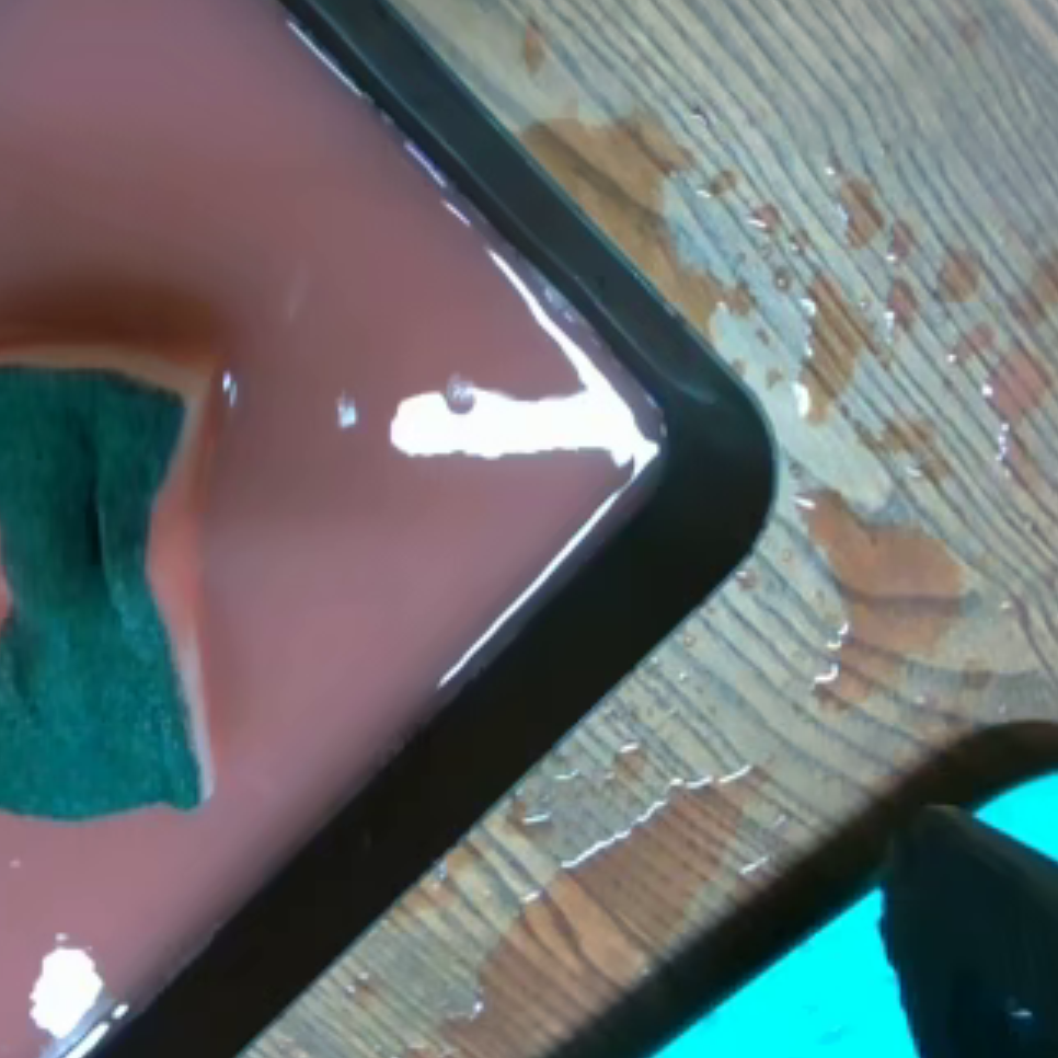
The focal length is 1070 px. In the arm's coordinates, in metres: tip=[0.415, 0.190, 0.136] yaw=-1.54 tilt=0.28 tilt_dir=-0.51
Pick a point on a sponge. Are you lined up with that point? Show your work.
Sponge: at (80, 593)
Going straight down, the gripper lands at: (274, 500)
Offset right in the image ≈ -0.037 m
Offset up in the image ≈ -0.011 m
Image right, in the arm's axes = (cos(yaw), sin(yaw)) = (cos(-1.54), sin(-1.54)) = (0.031, -1.000)
Image up, in the arm's axes = (-sin(yaw), cos(yaw)) = (1.000, 0.031)
Move = offset right × image right + offset up × image up = -0.037 × (0.031, -1.000) + (-0.011) × (1.000, 0.031) = (-0.012, 0.037) m
New position = tip + move = (0.415, 0.190) + (-0.012, 0.037) = (0.403, 0.227) m
Distance to move = √((-0.012)² + 0.037²) = 0.039 m
Lined up (within 0.02 m)? 0.039 ≥ 0.02, so no
